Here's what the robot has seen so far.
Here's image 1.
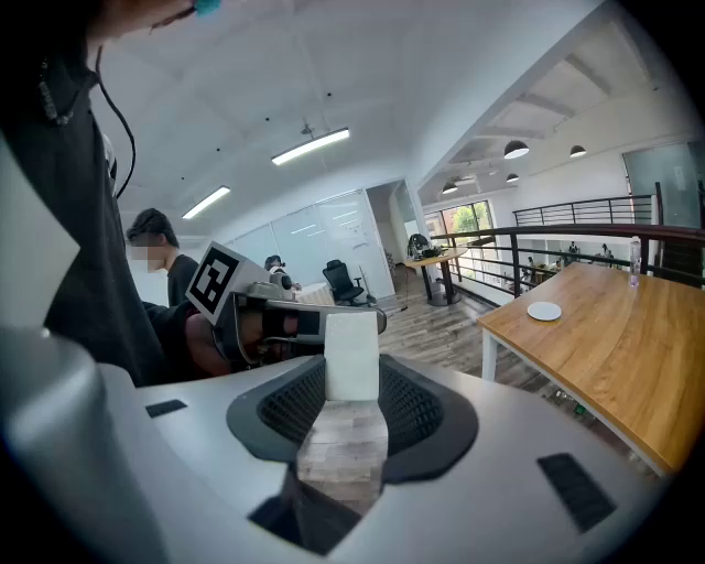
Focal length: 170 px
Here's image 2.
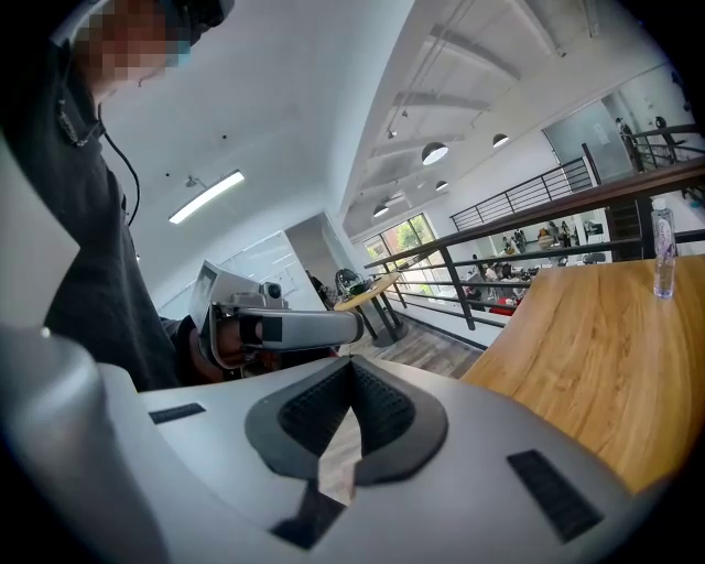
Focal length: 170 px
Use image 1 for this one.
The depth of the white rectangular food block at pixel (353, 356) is 0.3 ft.
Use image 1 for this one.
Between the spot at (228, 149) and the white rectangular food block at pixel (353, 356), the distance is 12.6 ft.
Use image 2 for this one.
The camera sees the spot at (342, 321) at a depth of 0.4 ft.
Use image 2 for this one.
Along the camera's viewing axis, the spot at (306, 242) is 16.7 ft out.
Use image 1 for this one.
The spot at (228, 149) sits 7.0 ft from the camera.
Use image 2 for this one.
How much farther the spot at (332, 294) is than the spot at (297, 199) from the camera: 5.7 ft.
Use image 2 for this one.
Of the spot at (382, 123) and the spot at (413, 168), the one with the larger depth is the spot at (413, 168).
